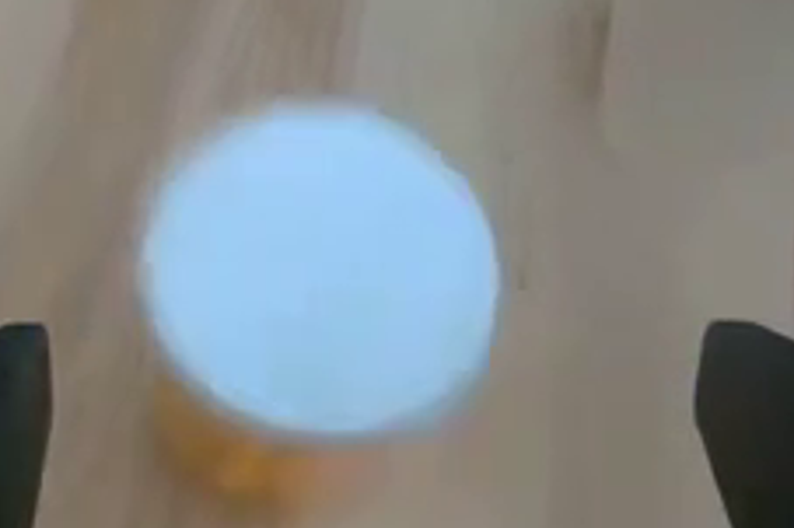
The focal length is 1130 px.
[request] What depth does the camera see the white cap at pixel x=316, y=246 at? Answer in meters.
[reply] 0.139 m.
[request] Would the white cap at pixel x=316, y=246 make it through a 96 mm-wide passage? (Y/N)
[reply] Y.
